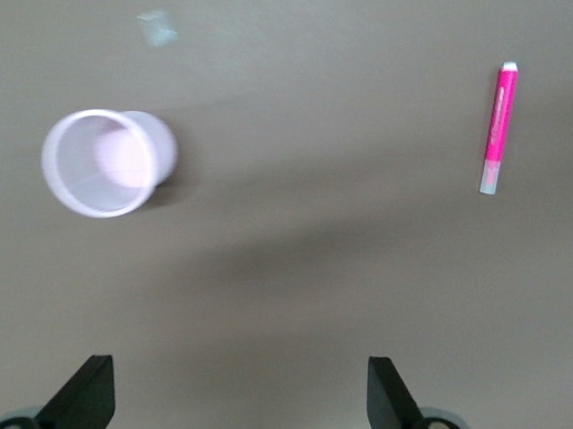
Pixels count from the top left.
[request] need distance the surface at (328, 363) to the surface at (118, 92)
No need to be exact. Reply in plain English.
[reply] The segment joining the surface at (328, 363) and the surface at (118, 92) has a length of 38 cm.
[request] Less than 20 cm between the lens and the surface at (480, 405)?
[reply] no
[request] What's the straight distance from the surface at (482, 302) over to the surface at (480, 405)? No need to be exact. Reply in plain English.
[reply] The distance separating the surface at (482, 302) and the surface at (480, 405) is roughly 14 cm.
